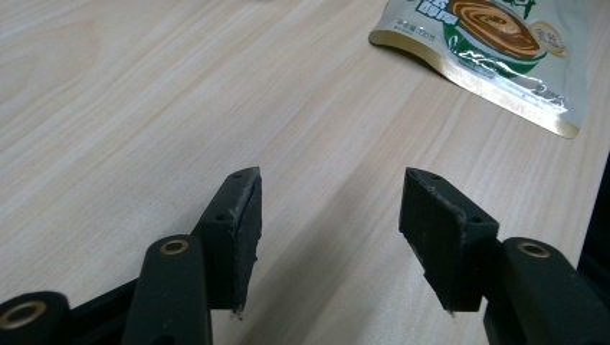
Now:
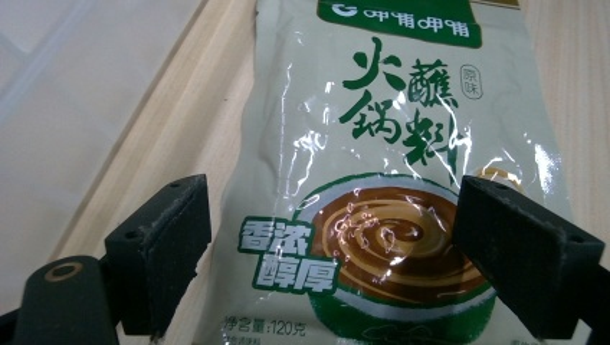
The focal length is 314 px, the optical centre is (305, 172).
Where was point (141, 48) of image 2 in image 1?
out of view
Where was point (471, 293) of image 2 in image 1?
[523, 58]
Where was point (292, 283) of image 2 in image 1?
[435, 16]
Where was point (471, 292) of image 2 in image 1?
[523, 57]
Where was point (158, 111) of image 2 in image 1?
out of view
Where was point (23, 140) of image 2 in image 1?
out of view
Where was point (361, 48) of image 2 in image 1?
out of view
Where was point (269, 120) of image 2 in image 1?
out of view
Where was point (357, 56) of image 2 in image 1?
out of view
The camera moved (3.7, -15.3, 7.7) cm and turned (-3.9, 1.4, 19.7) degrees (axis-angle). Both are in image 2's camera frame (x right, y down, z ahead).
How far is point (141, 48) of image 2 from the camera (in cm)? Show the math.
Same point in image 1: out of view, so can't triangulate
Depth ≈ 11.0 cm
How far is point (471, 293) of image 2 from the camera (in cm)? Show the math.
Same point in image 1: (523, 58)
Lens distortion: small
Without the rotation = (523, 58) rotated by (3.9, -1.4, -19.7) degrees = (464, -32)
Disparity in y = -32 - 293 = -325 px
Pixels from centre = -32 - 172 = -204 px
Depth = (focal length × move down - pixels from centre × move ahead) / disparity = (314 × (-15.3) - (-204) × 7.7) / (-325) = (-4804.2 - (-1570.8)) / (-325) = -3233.4 / (-325) = 9.9 cm
